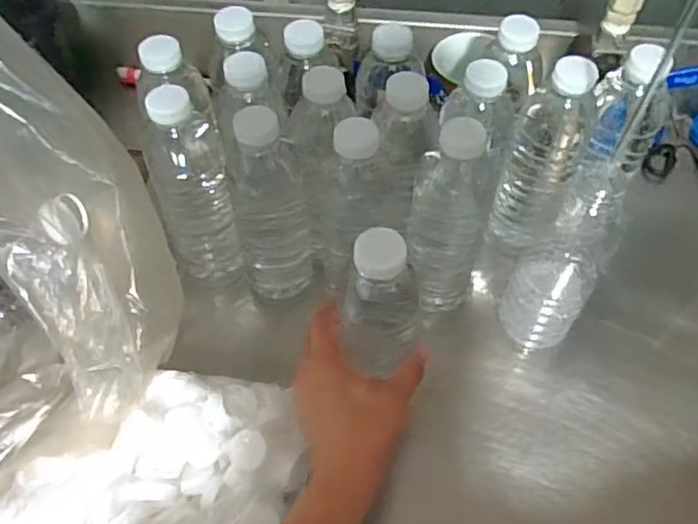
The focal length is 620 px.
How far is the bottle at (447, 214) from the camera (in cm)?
51.1
